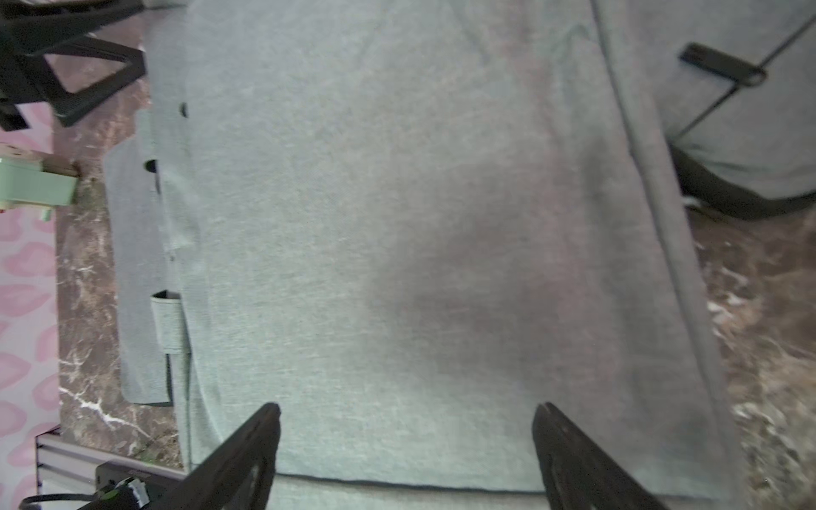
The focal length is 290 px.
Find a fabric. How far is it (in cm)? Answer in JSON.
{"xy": [429, 241], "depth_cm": 13.8}
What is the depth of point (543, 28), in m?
0.13
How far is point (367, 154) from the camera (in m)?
0.15
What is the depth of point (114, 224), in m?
0.38
